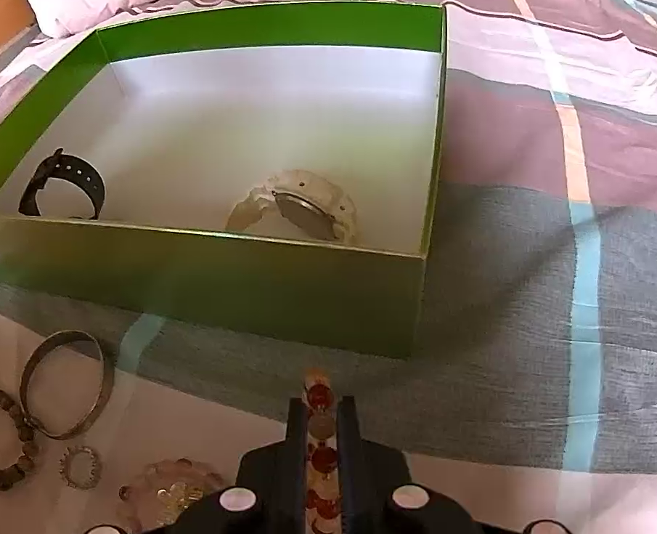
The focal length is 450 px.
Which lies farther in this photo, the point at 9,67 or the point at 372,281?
the point at 9,67

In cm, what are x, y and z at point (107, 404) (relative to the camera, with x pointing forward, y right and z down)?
(18.9, -10.6, 6.4)

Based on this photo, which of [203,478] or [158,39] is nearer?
[203,478]

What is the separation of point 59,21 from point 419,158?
0.557 m

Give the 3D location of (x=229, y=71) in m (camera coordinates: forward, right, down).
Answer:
(0.317, -0.076, -0.152)

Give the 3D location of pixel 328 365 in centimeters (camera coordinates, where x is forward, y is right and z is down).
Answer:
(19.2, 0.0, 4.3)

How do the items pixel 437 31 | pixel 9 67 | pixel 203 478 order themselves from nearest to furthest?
pixel 203 478 → pixel 437 31 → pixel 9 67

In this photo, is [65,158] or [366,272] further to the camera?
[65,158]

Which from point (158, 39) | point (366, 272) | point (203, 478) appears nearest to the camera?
point (366, 272)

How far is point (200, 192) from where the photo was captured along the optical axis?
0.873 feet

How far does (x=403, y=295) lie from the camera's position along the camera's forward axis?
151mm

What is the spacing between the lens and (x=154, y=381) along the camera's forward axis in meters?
0.195

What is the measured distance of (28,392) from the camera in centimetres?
19.6

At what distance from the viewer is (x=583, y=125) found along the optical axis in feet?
0.903

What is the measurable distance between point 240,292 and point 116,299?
84 millimetres

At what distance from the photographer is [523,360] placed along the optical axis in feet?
0.599

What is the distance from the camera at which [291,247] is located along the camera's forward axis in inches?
5.55

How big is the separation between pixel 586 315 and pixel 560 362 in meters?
0.031

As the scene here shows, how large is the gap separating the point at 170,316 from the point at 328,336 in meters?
0.082

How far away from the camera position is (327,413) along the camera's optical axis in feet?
0.420

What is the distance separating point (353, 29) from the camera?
27.2 centimetres

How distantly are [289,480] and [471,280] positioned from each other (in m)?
0.156

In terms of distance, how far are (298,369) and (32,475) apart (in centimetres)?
14.7
